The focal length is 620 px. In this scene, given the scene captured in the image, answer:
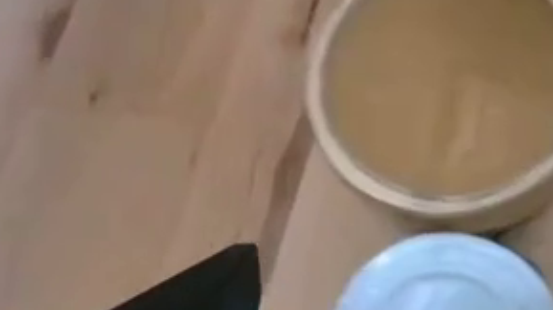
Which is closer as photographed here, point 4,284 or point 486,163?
point 486,163

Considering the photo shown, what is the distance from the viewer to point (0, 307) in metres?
0.270

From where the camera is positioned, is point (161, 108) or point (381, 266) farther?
point (161, 108)

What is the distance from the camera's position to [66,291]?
0.862 feet

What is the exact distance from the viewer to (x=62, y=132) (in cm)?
28.6

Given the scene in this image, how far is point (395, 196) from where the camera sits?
11.8 cm

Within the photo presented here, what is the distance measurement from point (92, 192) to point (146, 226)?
30 mm

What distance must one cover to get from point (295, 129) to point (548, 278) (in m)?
0.112

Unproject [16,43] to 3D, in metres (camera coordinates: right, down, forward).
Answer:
(-0.117, -0.051, 0.310)

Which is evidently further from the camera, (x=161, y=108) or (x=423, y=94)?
(x=161, y=108)

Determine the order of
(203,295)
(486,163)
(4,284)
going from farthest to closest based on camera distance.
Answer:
(4,284)
(486,163)
(203,295)

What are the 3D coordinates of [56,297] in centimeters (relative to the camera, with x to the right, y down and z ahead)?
(-8.5, 5.7, 26.3)

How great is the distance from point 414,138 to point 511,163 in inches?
0.78

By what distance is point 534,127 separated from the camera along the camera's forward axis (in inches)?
4.52

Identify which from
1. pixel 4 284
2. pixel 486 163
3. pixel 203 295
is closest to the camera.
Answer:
pixel 203 295

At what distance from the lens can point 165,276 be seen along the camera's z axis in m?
0.251

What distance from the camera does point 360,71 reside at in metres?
0.129

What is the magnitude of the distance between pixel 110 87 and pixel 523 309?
220mm

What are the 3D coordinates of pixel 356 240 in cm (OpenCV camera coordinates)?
(3.1, 3.2, 23.0)

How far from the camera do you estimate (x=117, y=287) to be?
25.6cm

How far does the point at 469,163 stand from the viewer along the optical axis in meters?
0.116

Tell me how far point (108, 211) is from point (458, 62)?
7.15 inches

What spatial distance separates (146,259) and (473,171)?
17.0 cm
